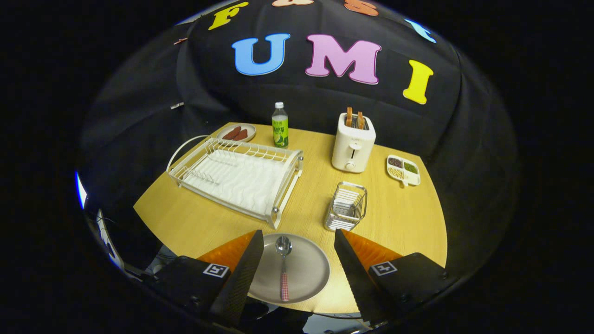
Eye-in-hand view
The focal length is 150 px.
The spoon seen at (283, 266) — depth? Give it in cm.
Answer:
Depth: 26.1cm.
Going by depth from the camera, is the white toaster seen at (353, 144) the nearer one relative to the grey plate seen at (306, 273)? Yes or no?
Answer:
no
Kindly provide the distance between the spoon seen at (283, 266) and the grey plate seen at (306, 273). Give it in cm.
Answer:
roughly 5.1cm
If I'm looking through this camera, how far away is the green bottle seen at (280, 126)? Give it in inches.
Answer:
Maybe 20.5in.
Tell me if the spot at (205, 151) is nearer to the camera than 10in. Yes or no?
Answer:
no
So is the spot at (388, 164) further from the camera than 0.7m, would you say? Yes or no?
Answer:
no
